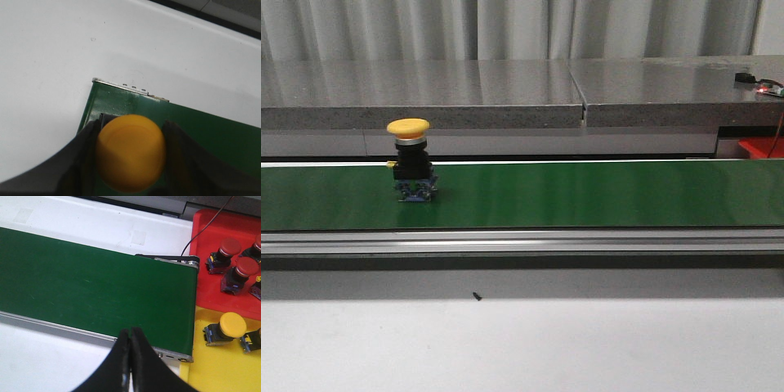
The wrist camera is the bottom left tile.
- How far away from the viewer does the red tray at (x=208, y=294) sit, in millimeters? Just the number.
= 399
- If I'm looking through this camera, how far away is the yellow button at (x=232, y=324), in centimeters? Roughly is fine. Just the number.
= 29
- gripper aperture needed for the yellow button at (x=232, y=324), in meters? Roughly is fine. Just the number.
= 0.04
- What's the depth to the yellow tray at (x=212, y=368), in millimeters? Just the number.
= 337
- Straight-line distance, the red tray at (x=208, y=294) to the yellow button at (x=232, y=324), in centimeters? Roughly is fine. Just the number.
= 11
